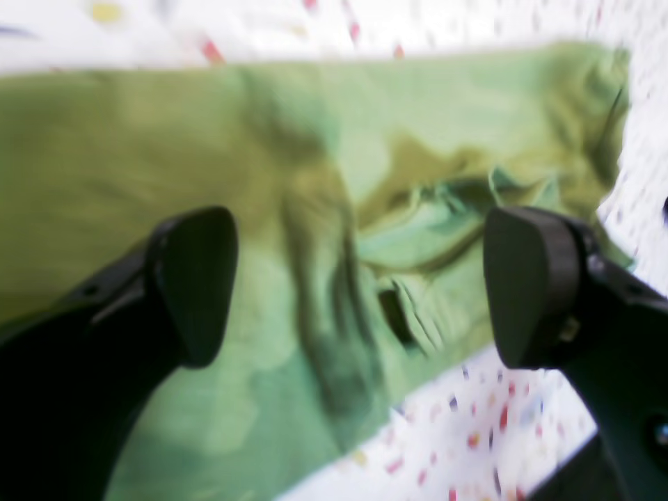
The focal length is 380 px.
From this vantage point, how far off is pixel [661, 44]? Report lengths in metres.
0.384
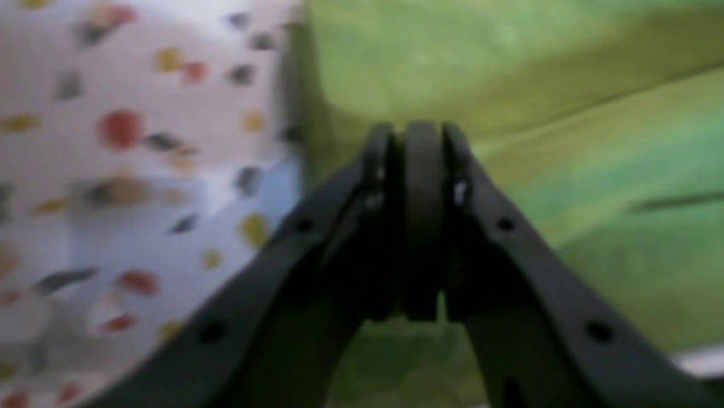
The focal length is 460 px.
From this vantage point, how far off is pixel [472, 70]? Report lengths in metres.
0.164
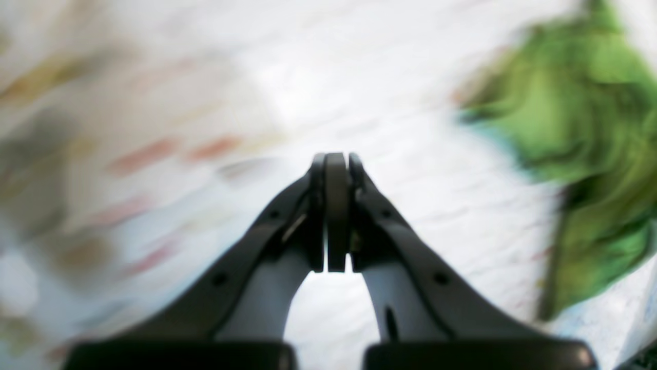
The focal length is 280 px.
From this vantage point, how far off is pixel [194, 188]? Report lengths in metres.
0.125
